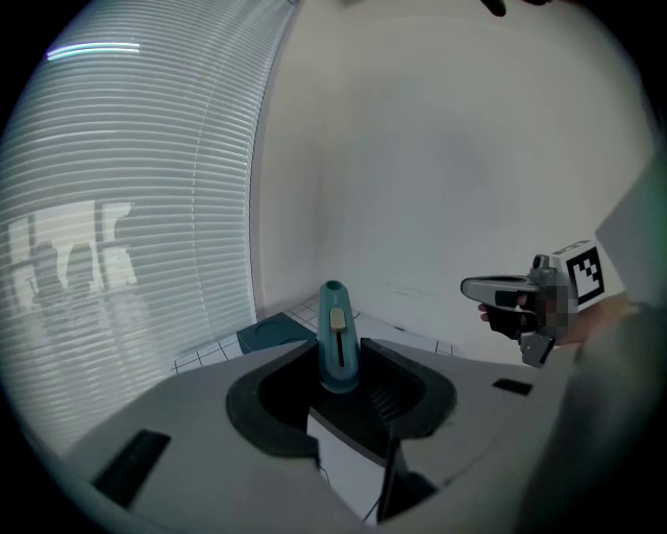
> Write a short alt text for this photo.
Gripper holding a teal tool near window blinds
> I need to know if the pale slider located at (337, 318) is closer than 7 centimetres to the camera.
nope
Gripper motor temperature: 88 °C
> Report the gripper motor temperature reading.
The gripper motor temperature is 88 °C.
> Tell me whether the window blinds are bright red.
No, the blinds are a pale whitish grey.
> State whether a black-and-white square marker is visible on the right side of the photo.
Yes, a black-and-white square marker is visible on the right.
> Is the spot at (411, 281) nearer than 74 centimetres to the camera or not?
yep
